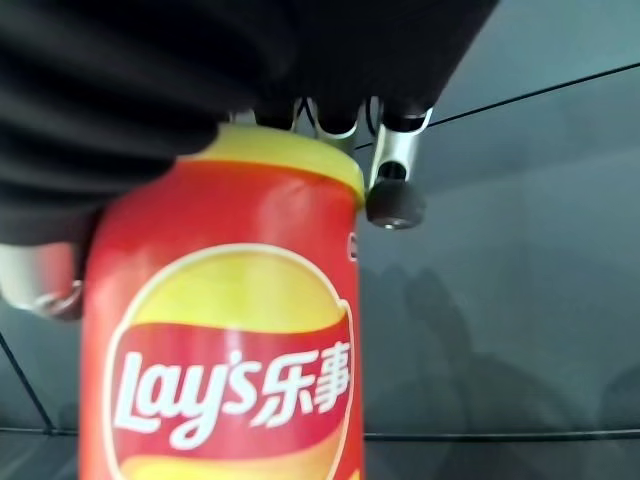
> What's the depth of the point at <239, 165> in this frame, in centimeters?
6.2
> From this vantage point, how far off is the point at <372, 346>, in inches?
8.7
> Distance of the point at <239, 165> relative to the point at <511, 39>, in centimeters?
15.6
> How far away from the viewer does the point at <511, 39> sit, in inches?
5.6
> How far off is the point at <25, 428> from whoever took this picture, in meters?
0.376
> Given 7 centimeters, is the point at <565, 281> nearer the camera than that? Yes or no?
no
